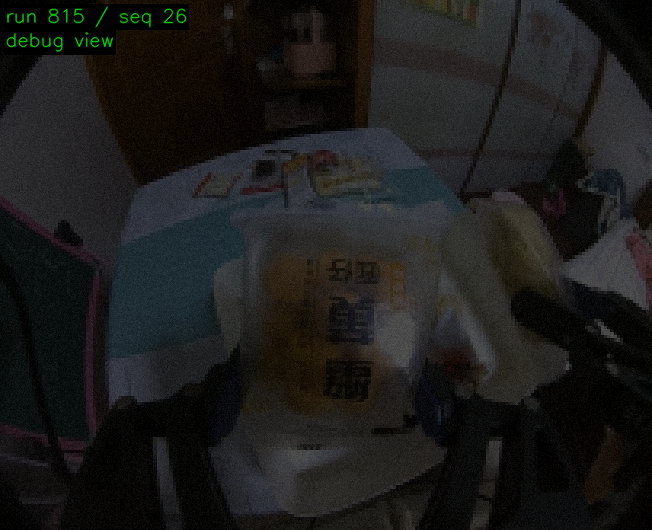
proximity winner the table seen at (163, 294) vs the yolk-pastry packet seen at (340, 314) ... the yolk-pastry packet
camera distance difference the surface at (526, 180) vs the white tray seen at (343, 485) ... 132 cm
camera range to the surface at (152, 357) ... 27 cm
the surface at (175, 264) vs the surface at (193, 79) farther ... the surface at (193, 79)
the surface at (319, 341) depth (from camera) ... 9 cm
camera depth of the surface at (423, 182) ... 44 cm
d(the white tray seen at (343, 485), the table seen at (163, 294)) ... 34 cm
